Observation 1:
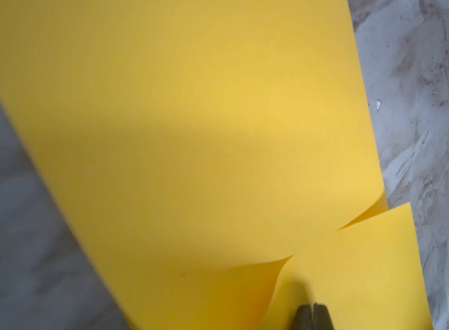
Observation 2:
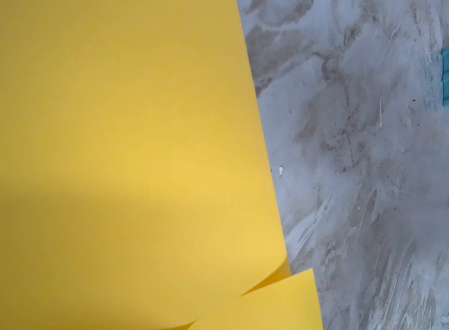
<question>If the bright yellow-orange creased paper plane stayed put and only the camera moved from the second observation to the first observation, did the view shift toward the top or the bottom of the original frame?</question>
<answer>The bottom.</answer>
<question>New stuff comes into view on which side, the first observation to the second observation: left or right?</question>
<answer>Right.</answer>
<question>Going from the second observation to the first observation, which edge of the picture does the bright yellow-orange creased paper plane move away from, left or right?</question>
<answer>Left.</answer>
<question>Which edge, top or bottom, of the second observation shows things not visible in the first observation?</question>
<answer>Top.</answer>
